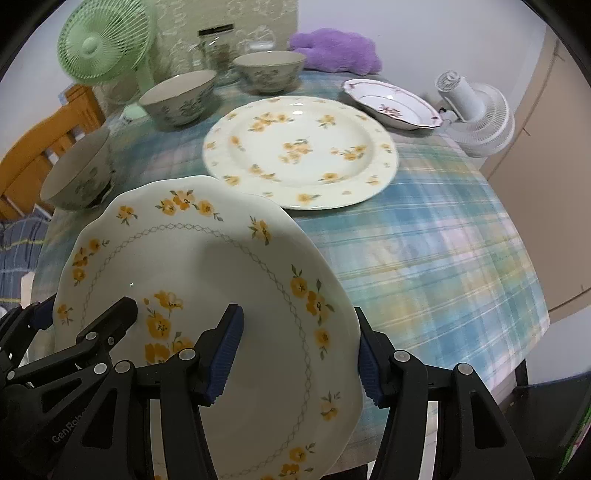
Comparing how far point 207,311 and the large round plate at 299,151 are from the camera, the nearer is point 207,311.
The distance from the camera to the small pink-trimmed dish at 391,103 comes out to 32 centimetres.
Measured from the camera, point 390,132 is 28 centimetres away.
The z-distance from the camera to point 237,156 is 21 centimetres.
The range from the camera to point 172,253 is 13 centimetres.
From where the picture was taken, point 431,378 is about 6 centimetres away.
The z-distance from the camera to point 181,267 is 13 centimetres.
